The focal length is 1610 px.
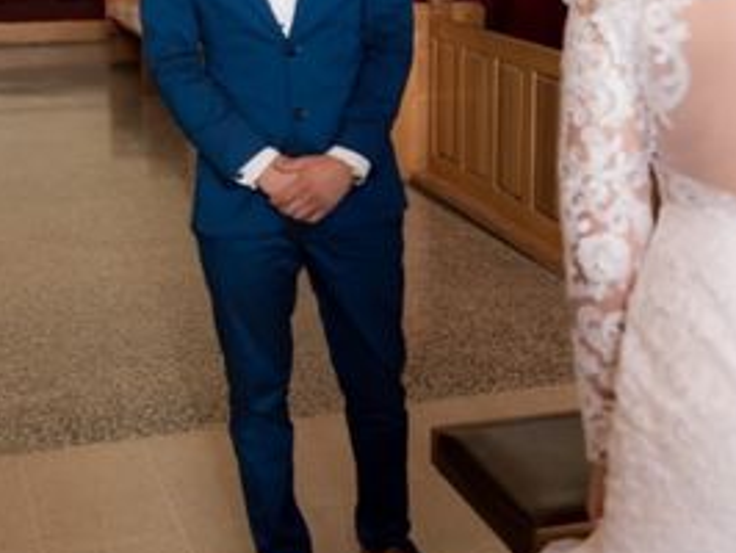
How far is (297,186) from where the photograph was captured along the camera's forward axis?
120 inches

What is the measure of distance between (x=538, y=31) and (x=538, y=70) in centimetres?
109

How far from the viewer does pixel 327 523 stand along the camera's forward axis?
12.8 feet

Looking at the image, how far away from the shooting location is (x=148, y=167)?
26.8 feet

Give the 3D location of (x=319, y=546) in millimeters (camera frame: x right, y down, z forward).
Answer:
(-106, 614, 3788)

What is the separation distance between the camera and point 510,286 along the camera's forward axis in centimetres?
598

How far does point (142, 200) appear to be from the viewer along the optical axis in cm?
743

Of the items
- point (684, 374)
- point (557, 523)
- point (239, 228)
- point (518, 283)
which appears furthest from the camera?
point (518, 283)

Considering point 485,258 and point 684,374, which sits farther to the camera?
point 485,258

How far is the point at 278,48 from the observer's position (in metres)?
3.12

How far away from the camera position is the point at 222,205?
3.13 metres

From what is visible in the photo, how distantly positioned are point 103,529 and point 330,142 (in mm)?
1270

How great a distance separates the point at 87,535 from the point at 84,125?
5735 millimetres

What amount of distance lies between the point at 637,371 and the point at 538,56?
184 inches

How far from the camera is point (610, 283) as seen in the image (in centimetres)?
175

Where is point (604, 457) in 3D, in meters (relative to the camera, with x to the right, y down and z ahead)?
(0.27, 0.21, 1.87)

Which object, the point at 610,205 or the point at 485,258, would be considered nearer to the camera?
the point at 610,205

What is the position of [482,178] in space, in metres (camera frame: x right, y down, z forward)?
(0.50, -0.43, 7.05)

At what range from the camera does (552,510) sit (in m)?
2.61

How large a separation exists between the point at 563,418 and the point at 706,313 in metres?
1.37

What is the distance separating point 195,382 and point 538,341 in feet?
3.71

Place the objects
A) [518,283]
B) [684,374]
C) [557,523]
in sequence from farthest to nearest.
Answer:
[518,283] > [557,523] > [684,374]

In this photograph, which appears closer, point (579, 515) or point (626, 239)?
point (626, 239)
